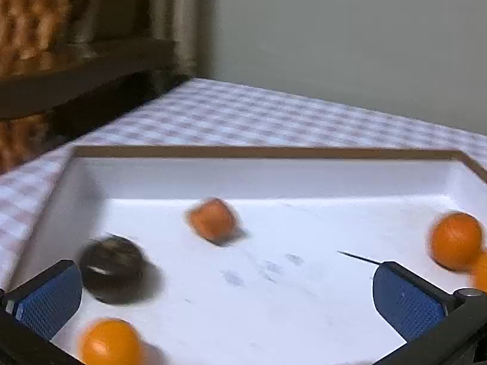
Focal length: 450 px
### Left or right: which way does the white tray at (276, 157) travel to reach the orange at (112, 347) in this shot?
left

### Horizontally in the photo, is the path from the orange at (112, 347) to the small reddish-orange fruit at (212, 219) to the right or to the left?
right

### With fingers that open to 5cm, is the small reddish-orange fruit at (212, 219) too wide for the gripper to close around it?
No.

### The small reddish-orange fruit at (212, 219) is where the dark round fruit at (113, 269) has to end up. Which way does it move, left or right?
right

